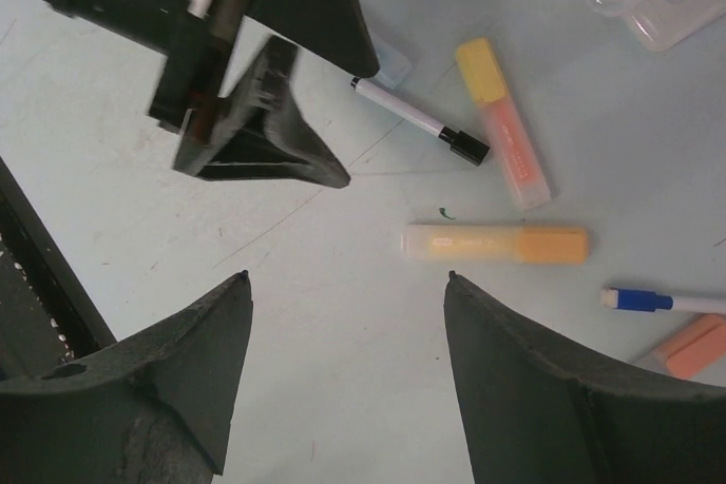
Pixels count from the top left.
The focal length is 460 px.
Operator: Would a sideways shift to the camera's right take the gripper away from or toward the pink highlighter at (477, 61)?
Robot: Toward.
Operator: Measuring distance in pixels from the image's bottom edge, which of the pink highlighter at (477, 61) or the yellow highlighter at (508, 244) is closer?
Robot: The yellow highlighter.
